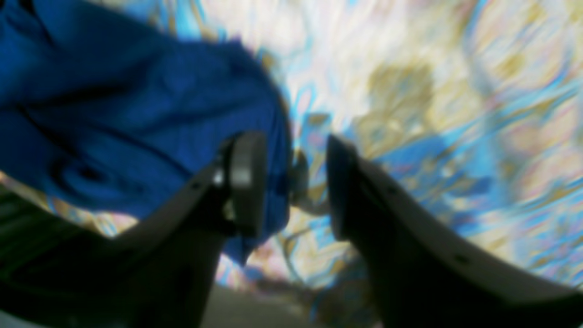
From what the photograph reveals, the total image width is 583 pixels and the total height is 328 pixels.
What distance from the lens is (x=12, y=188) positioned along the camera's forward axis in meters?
0.211

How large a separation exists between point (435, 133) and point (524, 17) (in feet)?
0.335

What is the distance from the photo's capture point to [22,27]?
0.595 ft

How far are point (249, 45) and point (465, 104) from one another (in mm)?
169

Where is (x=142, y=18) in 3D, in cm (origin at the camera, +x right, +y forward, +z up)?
(-11.2, 18.7, 11.0)

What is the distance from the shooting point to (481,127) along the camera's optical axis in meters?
0.191

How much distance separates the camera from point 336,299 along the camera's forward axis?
0.222 metres

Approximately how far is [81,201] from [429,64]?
0.297 metres

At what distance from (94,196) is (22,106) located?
0.090 m

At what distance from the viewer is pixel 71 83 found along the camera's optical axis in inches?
7.40

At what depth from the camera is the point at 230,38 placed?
0.614 ft

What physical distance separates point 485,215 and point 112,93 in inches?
12.26

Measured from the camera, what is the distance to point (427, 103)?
0.622ft

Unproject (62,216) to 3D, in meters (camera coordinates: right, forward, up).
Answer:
(-0.205, 0.220, -0.046)

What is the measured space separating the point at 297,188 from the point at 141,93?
140mm

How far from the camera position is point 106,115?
195 mm

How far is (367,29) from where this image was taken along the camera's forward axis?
18.3 cm

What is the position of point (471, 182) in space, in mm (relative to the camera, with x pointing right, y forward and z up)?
(144, 199, -14)
